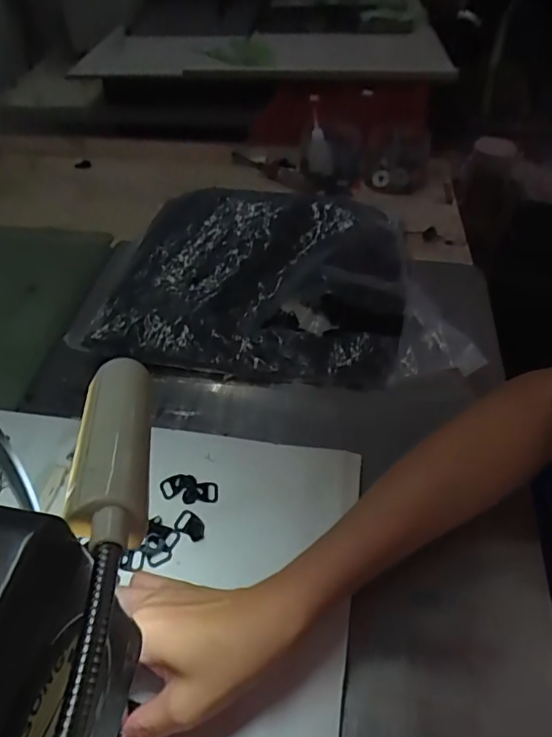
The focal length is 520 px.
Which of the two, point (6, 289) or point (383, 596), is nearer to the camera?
point (383, 596)

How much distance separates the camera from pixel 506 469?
12.84 inches

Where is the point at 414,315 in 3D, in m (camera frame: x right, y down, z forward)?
(0.124, -0.048, 0.468)

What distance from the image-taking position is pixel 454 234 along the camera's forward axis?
2.090 feet

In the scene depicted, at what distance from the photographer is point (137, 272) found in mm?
492

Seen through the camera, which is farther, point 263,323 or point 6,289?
point 6,289

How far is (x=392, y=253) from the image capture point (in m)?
0.545

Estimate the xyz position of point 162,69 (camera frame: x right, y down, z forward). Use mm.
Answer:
(-217, -574, 1003)

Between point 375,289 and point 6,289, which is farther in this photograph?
point 6,289

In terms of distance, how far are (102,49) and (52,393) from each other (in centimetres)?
88.1

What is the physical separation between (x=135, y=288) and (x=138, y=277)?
0.050 feet

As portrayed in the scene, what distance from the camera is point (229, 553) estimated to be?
36.1cm

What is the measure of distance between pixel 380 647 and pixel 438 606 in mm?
52

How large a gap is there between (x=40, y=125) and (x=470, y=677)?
1.255 m

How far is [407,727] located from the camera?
0.977 feet

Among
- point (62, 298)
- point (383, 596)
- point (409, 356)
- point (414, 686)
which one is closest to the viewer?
point (414, 686)

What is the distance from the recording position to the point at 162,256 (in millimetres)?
501

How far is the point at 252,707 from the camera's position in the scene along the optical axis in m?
0.291

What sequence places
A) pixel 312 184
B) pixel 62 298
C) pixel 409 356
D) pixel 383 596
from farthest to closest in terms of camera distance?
pixel 312 184 > pixel 62 298 > pixel 409 356 > pixel 383 596

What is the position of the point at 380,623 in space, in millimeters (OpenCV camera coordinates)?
(66, 160, 328)

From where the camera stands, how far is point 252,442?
1.339ft

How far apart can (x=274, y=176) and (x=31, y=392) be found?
0.442m

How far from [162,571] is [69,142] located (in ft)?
2.152
